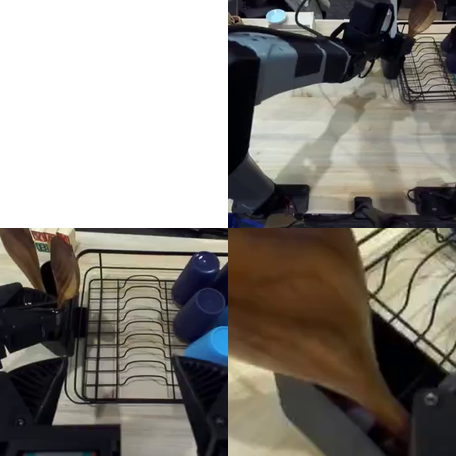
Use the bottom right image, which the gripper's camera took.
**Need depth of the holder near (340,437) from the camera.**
24.4cm

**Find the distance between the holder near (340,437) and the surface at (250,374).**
13.2cm

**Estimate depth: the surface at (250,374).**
35.5cm

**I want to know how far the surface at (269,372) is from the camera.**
35.8cm

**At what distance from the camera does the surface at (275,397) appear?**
34.8cm

